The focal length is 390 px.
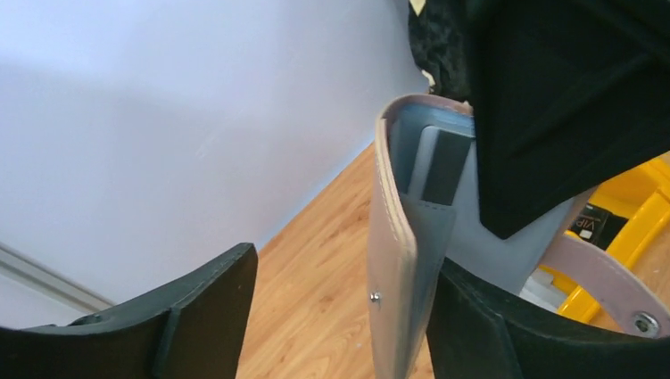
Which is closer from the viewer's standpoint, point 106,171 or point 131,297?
point 106,171

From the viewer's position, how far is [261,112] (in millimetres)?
723

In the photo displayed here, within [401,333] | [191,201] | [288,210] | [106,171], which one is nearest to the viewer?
[401,333]

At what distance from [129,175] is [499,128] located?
677 mm

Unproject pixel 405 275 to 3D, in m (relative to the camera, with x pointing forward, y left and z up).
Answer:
(0.090, -0.016, -0.020)

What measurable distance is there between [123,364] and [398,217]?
0.062 m

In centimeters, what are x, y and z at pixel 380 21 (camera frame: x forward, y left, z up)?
(76.7, -8.9, 32.9)

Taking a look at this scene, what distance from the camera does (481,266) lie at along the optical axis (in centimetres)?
13.9

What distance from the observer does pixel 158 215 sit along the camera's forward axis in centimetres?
69.9

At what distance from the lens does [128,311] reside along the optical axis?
81 millimetres

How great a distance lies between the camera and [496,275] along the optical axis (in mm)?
139

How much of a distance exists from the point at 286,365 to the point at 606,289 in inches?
20.10

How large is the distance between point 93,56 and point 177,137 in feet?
0.560

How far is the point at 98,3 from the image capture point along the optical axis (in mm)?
566

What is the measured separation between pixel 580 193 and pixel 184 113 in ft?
2.155

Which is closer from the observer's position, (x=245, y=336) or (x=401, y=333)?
(x=401, y=333)

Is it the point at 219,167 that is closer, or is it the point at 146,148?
the point at 146,148

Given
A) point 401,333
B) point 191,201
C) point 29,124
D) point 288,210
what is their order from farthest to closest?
point 288,210, point 191,201, point 29,124, point 401,333

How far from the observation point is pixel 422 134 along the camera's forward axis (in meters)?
0.129

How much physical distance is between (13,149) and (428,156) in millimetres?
686

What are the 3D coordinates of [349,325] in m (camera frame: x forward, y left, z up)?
(0.557, -0.021, -0.199)

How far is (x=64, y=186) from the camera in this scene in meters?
0.620

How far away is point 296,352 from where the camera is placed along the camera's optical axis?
575mm
